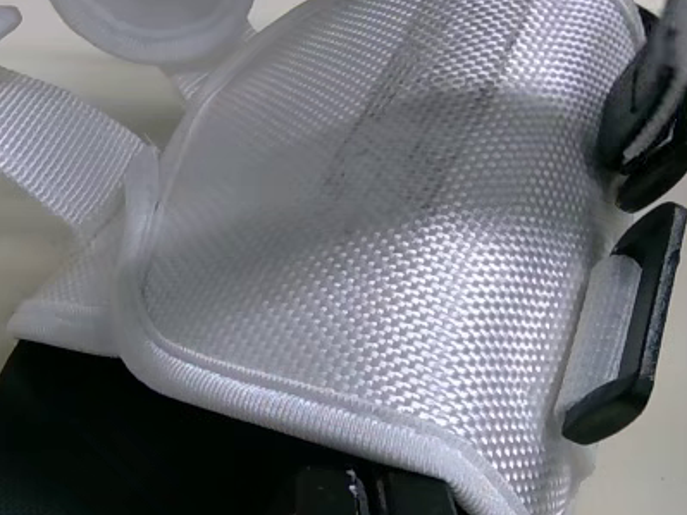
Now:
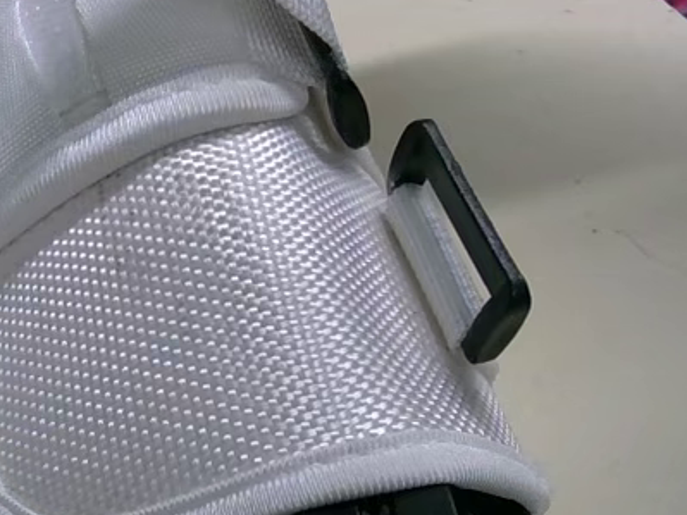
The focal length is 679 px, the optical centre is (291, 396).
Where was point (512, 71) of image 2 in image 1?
hidden
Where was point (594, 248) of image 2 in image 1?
out of view
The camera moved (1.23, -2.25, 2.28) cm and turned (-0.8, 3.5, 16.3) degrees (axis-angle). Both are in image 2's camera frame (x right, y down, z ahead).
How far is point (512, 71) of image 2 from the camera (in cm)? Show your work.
Match in image 1: hidden, so can't triangulate
Depth by eye ≈ 20.2 cm
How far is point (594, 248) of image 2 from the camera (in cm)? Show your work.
Match in image 1: out of view, so can't triangulate
Depth by eye ≈ 14.6 cm
